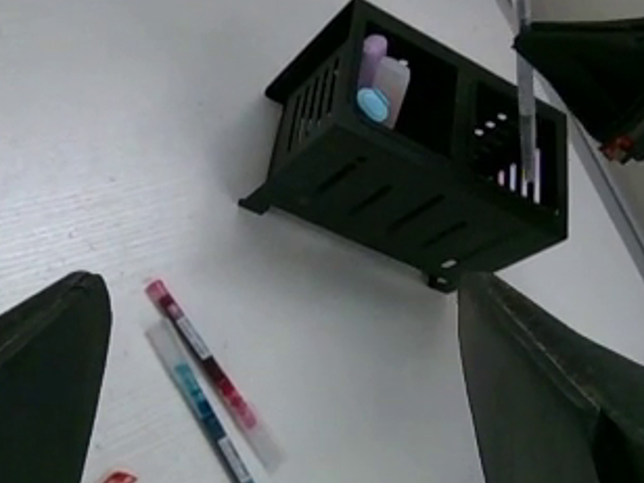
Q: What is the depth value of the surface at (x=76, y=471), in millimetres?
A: 131
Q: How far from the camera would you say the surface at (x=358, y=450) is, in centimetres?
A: 56.0
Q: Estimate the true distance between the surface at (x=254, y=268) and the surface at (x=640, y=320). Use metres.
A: 0.403
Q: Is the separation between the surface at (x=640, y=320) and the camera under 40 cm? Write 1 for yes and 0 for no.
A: 0
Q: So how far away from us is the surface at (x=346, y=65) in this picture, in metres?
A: 0.502
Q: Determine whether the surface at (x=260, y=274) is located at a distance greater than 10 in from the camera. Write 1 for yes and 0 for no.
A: 1
